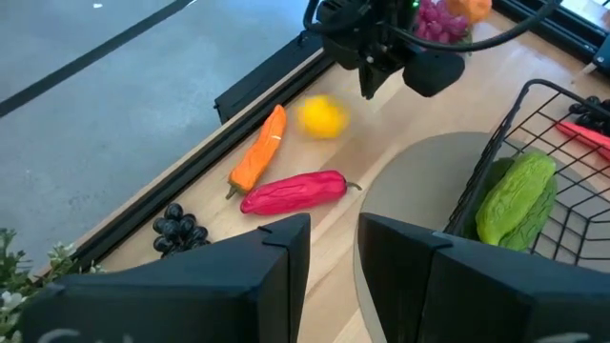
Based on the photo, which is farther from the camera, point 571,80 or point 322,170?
point 571,80

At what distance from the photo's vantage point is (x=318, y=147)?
41.7 cm

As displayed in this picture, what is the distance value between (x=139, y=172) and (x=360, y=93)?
3.436ft

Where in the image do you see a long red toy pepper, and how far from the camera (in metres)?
(290, 191), 0.357 metres

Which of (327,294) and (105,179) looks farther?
(105,179)

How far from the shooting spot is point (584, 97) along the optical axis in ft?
1.624

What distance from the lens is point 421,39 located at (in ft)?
0.997

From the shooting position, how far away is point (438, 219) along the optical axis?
0.385 metres

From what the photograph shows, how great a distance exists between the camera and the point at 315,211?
14.89 inches

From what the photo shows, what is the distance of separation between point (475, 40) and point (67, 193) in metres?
1.347

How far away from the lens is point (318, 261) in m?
0.354

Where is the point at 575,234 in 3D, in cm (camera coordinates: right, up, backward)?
(34.6, -7.8, -39.5)

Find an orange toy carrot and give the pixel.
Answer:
(259,151)

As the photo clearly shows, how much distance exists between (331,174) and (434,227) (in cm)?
14.4

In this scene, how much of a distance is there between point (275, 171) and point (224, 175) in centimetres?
6.5

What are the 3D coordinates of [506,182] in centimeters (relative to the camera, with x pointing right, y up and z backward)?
(22.2, -0.9, -34.1)

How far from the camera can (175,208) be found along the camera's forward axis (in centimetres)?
33.0

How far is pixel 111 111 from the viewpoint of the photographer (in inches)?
50.81

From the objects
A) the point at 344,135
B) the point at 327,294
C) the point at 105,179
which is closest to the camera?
the point at 327,294
